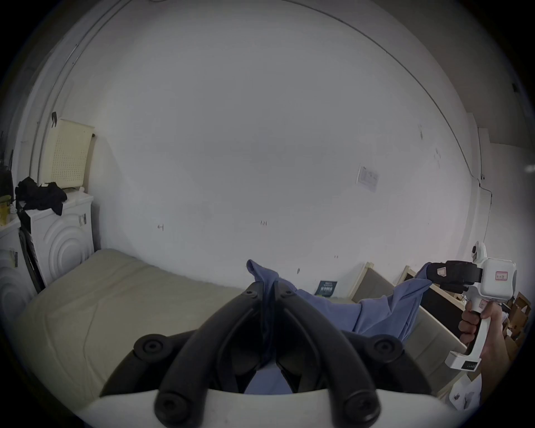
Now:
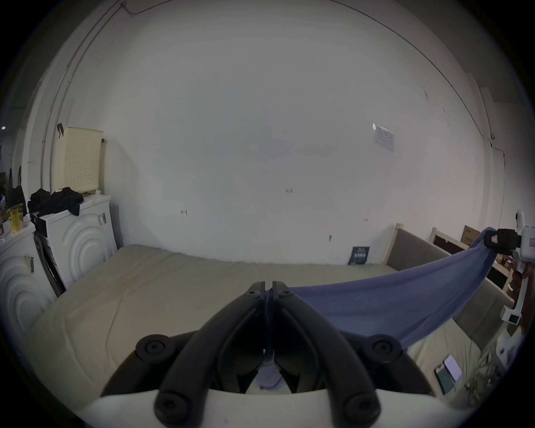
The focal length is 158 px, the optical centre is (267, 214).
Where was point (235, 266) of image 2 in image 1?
[204, 288]
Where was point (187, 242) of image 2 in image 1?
[161, 256]
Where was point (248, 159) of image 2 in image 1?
[229, 187]
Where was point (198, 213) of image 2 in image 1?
[174, 231]
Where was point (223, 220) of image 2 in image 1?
[198, 241]
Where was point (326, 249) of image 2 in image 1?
[294, 280]
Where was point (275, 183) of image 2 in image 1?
[252, 214]
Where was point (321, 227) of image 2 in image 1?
[292, 260]
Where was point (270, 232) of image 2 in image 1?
[242, 259]
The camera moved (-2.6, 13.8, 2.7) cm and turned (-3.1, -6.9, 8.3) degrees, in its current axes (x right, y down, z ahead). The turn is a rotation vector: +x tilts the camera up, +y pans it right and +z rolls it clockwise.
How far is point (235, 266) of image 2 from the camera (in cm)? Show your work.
Match in image 1: (204, 288)
Lens distortion: too large to triangulate
Estimated depth ≈ 88.4 cm
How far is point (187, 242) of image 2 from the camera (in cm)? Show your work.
Match in image 1: (161, 256)
Lens distortion: too large to triangulate
Estimated depth ≈ 98.2 cm
